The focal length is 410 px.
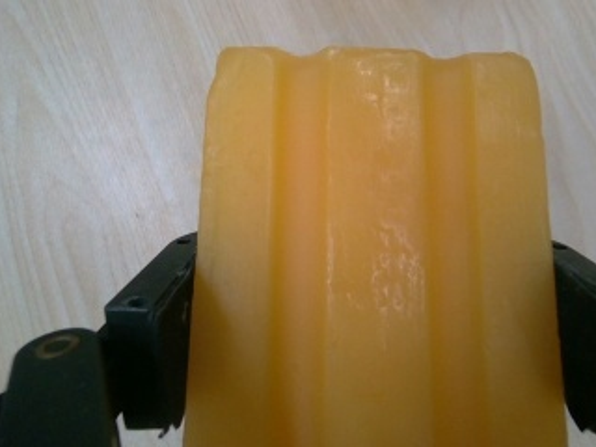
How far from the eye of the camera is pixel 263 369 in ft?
0.242

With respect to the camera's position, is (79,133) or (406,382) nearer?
(406,382)

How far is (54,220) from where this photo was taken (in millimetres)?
156

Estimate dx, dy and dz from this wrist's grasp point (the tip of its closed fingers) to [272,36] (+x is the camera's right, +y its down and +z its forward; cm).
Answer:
(-2.6, -8.1, 5.0)

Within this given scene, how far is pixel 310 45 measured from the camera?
16.0 centimetres

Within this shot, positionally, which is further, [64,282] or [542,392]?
[64,282]

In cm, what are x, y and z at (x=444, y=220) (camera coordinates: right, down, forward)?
(2.8, -0.1, 7.5)

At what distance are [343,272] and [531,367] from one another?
0.128 ft

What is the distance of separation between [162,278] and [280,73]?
1.85 inches

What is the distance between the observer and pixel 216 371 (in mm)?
75

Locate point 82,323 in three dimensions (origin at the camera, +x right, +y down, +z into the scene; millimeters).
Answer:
(-77, 36, 149)

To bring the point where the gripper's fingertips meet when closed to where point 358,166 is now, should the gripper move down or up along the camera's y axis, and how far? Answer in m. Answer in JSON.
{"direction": "up", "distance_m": 0.017}

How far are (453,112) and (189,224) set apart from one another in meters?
0.105

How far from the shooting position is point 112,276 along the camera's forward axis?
0.151 meters

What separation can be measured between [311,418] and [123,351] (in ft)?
0.110

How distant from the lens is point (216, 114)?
0.275 ft

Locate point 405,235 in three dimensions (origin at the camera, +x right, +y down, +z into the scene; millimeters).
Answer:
(20, 2, 74)

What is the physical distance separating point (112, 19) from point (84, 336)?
0.485 feet

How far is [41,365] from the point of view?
0.060 metres

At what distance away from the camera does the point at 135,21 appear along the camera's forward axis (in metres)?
0.166

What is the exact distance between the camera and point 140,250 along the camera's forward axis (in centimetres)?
15.2

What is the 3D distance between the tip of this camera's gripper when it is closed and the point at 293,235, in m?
0.039

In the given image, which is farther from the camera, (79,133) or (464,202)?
(79,133)

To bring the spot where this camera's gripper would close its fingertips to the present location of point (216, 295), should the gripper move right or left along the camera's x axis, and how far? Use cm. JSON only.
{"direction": "left", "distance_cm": 3.1}
